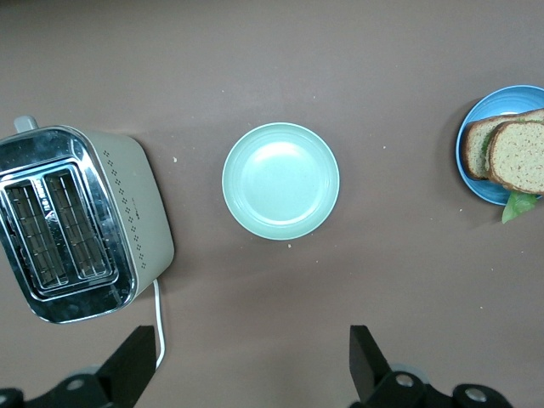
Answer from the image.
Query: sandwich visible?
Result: yes
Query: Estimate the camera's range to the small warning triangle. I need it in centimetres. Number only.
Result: not in the image
